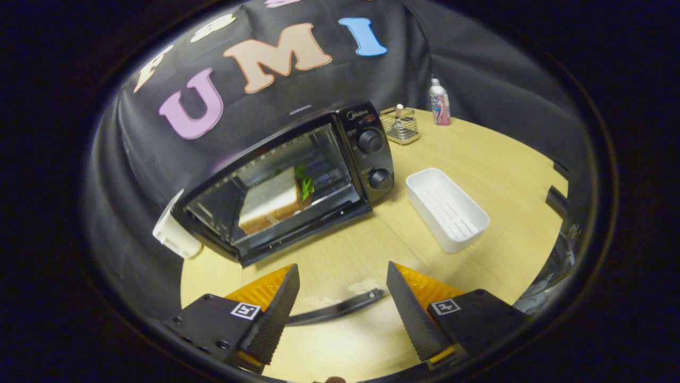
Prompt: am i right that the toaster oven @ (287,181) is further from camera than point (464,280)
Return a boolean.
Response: True

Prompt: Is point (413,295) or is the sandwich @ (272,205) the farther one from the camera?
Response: The sandwich @ (272,205).

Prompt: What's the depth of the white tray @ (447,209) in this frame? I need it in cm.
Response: 23.8cm.

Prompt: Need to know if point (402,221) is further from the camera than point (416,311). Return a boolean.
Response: True

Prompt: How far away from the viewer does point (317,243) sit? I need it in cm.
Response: 26.7cm.

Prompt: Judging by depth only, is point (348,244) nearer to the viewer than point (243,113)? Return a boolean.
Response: True

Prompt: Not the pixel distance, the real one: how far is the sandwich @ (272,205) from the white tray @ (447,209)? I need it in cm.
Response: 25.7cm.

